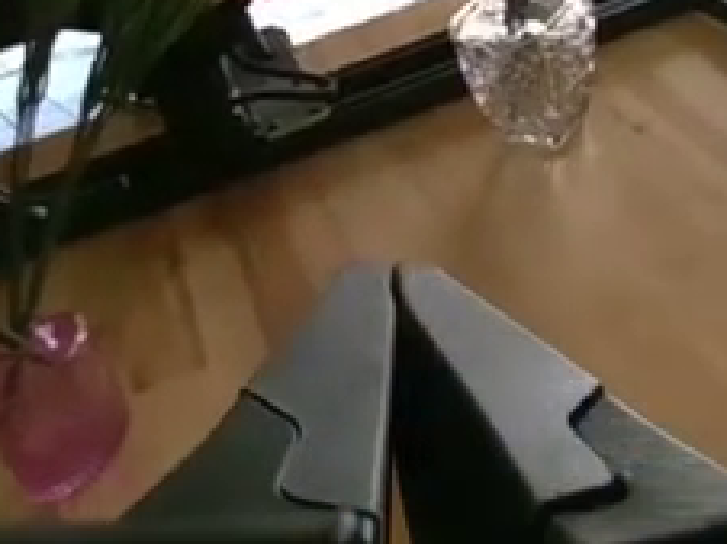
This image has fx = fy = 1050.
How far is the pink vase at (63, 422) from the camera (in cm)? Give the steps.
Real size ≈ 7.4 cm
Edges: (21, 352), (96, 476)
Apparent size = √((96 - 21)² + (476 - 352)²) = 145 px
Distance = focal length × real size / apparent size = 1050 × 7.4 / 145 = 53.6 cm
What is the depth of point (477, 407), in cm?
7.3
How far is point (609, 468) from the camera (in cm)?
6.4
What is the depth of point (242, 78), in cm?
78.1
